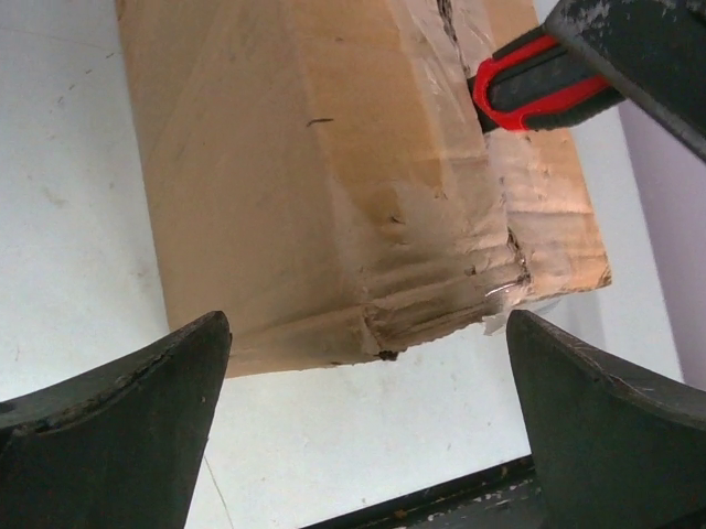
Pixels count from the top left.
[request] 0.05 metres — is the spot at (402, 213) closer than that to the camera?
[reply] No.
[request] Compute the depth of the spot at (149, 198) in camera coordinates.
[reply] Approx. 0.289 metres.
